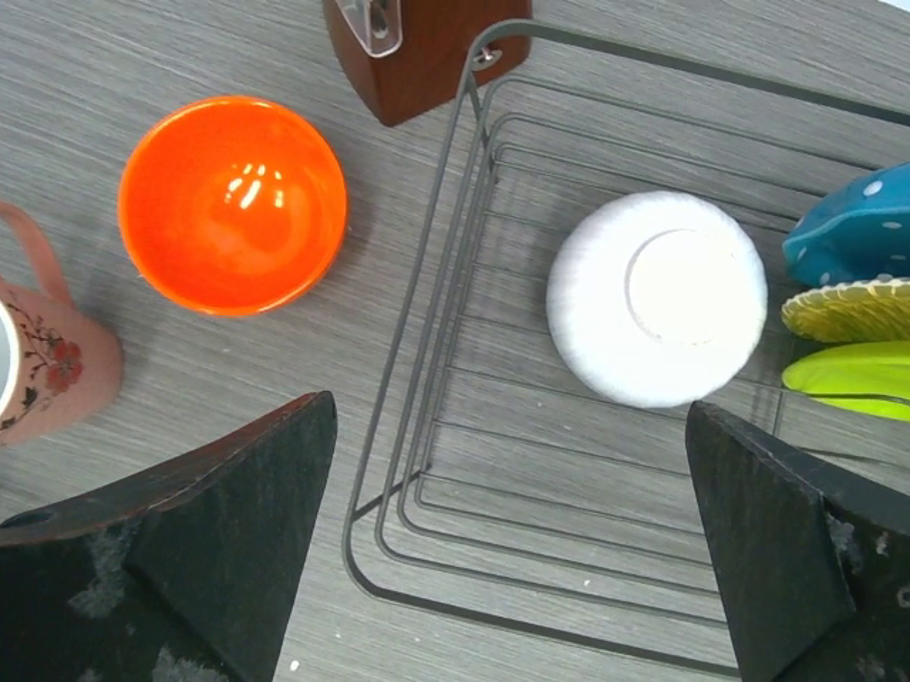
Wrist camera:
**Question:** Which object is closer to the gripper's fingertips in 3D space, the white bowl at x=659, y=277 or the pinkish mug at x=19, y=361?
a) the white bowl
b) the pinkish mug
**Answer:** a

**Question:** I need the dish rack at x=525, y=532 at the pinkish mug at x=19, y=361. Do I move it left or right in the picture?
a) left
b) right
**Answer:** a

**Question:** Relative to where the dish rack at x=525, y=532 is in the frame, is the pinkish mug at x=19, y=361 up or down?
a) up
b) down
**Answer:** a

